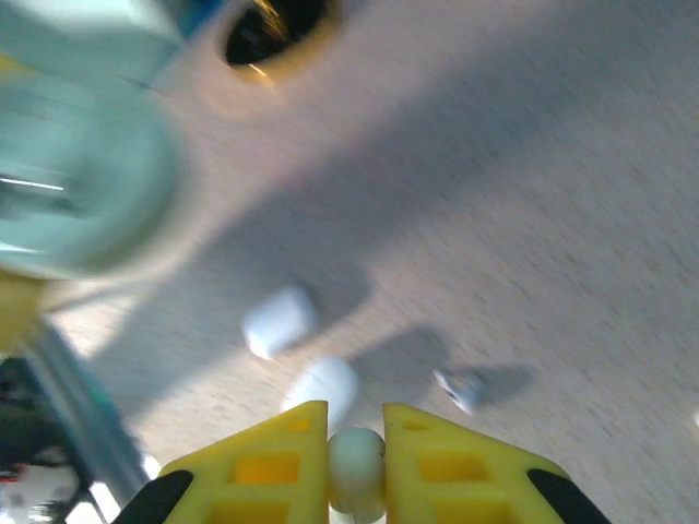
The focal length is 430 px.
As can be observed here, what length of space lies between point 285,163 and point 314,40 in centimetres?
15.1

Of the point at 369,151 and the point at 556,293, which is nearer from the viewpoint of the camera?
the point at 556,293

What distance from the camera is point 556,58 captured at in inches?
14.17

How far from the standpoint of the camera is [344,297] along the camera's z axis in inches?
13.53

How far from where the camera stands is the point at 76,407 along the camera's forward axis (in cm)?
39.9

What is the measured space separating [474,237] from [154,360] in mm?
301

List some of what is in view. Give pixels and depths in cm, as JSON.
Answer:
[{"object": "loose bud", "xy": [464, 384], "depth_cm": 27.8}]

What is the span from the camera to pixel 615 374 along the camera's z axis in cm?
25.6

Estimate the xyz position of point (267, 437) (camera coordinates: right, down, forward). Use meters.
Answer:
(-0.015, 0.030, 0.074)

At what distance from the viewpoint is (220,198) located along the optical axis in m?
0.443

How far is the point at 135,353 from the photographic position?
15.78 inches

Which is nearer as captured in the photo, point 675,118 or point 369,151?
point 675,118

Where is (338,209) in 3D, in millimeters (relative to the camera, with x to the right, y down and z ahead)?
(-12, -51, 381)

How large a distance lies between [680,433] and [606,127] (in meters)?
0.216

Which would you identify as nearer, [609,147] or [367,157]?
[609,147]

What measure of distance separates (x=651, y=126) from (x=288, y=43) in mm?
361

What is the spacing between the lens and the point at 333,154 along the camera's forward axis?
409mm

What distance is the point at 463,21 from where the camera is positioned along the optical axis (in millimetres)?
416
